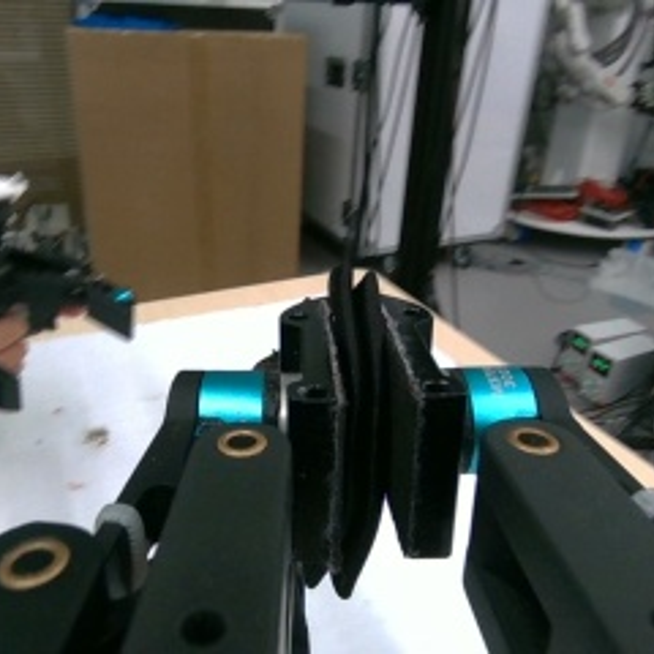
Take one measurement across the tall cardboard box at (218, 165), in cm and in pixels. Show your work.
Actual size ~ 75.7 cm
Edges: (78, 164), (304, 167)
Apparent size = sqrt((304 - 78)**2 + (167 - 164)**2) = 226 px
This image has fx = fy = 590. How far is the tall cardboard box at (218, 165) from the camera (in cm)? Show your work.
Depth = focal length * actual size / apparent size = 590 * 75.7 / 226 = 197.6 cm
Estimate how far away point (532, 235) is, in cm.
299.3
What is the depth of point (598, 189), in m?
2.763
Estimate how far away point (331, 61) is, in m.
2.277
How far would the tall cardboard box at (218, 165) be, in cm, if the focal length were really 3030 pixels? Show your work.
Depth = focal length * actual size / apparent size = 3030 * 75.7 / 226 = 1014.9 cm
